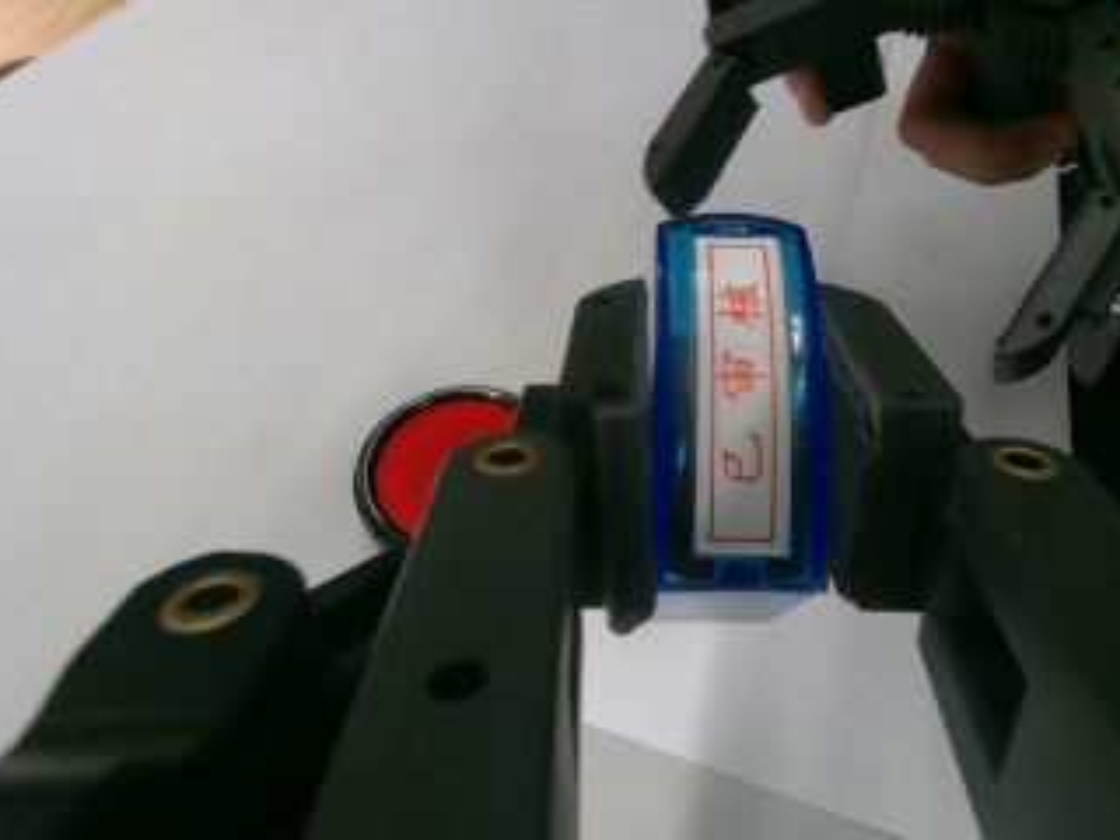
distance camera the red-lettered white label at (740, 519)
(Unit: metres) 0.098 m
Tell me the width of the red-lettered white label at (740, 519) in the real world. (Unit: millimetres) 12 mm
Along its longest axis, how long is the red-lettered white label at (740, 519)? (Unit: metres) 0.044 m
